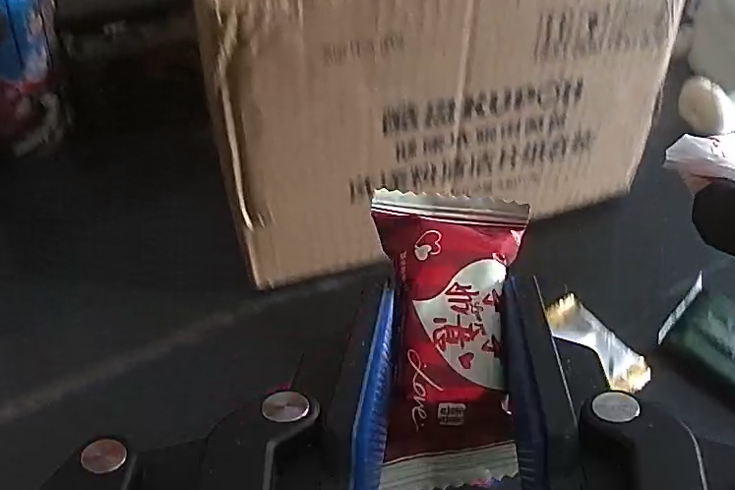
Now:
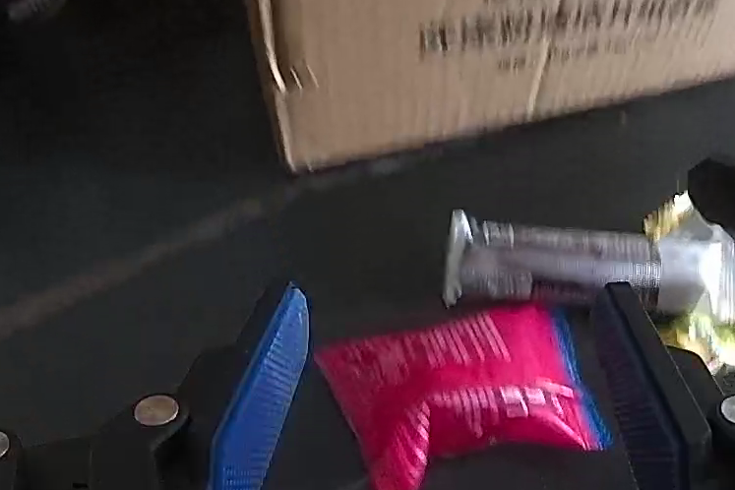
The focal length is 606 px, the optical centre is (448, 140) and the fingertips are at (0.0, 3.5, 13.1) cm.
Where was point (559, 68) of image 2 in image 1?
[460, 203]
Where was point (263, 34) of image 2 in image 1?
[235, 188]
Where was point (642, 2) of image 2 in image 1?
[524, 148]
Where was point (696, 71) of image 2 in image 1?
[582, 195]
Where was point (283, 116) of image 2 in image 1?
[251, 247]
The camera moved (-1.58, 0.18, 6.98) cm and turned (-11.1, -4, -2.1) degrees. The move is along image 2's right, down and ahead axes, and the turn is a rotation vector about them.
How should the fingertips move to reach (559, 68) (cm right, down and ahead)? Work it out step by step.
Match in image 1: (460, 203)
Lens distortion: small
Corrected for the turn = (460, 203) rotated by (11.1, 4, 2.1) degrees = (502, 86)
Shift in x = 502 - 559 = -57 px
Pixels from centre = 502 - 448 = 54 px
Depth = (focal length * move right - pixels from centre * move ahead) / shift = (606 * (-1.58) - 54 * 6.98) / (-57) = (-957.48 - 376.92) / (-57) = -1334.4 / (-57) = 23.4 cm
Right of the camera = (x - centre x) * depth / focal length = (559 - 448) * 23.4 / 606 = 4.3 cm
Down from the camera = (y - centre y) * depth / focal length = (68 - 140) * 23.4 / 606 = -2.8 cm
Offset = (right, down, depth) - fingertips = (4.3, -2.8, 23.4) - (0.0, 3.5, 13.1) = (4.3, -6.3, 10.3) cm
Between the fingers? no
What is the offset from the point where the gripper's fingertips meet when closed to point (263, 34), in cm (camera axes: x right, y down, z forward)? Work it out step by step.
Match in image 1: (235, 188)
Lens distortion: too large to triangulate
Depth by eye ~ 18.0 cm
Right of the camera ~ -5.8 cm
Down from the camera ~ -3.3 cm
Offset = (right, down, depth) - fingertips = (-5.8, -3.3, 18.0) - (0.0, 3.5, 13.1) = (-5.8, -6.8, 4.9) cm
Between the fingers? no
